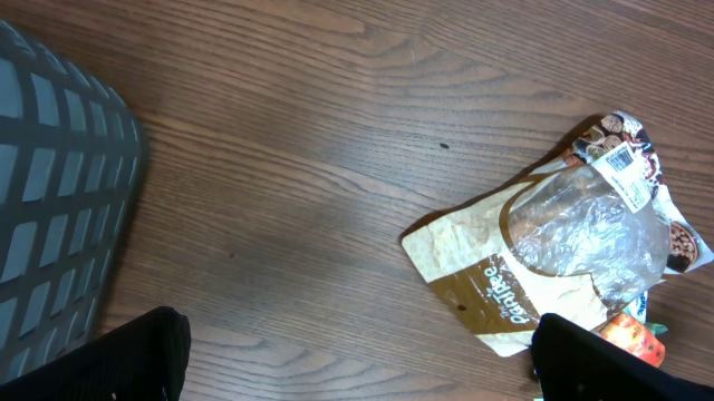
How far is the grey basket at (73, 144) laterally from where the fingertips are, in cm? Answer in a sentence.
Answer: The horizontal offset in the image from the tool tip to the grey basket at (73, 144) is 14.6 cm to the left.
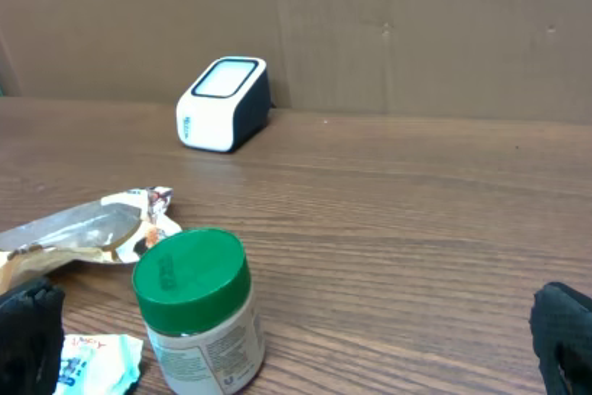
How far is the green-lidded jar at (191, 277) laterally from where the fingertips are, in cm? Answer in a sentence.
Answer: The horizontal offset in the image from the tool tip to the green-lidded jar at (191, 277) is 6.6 cm to the left.
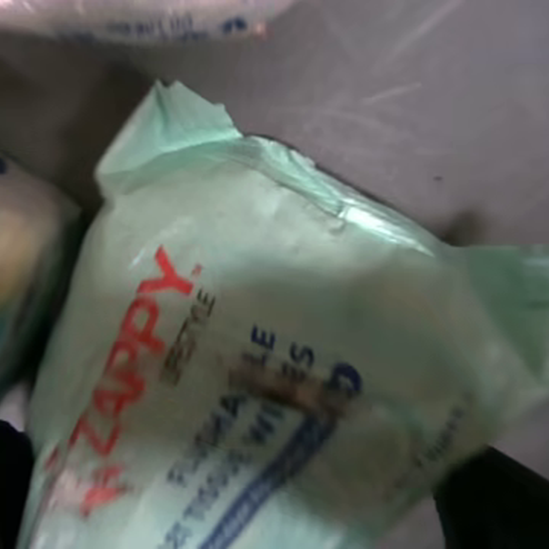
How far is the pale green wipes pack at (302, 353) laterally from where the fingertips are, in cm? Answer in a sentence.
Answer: The horizontal offset in the image from the tool tip to the pale green wipes pack at (302, 353) is 1.1 cm to the right.
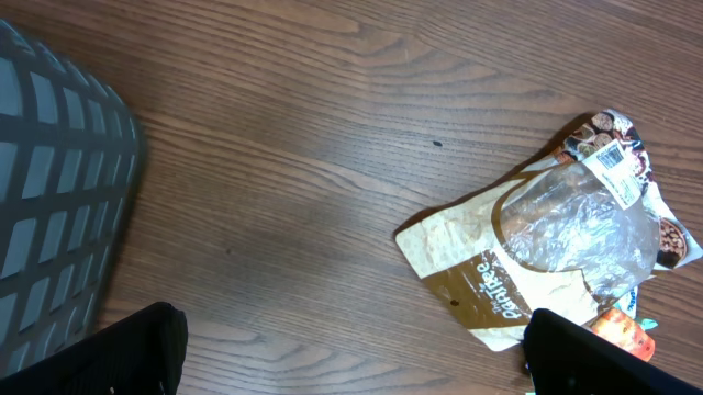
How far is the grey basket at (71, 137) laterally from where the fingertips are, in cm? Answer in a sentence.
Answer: The horizontal offset in the image from the tool tip to the grey basket at (71, 137) is 14.6 cm to the left.
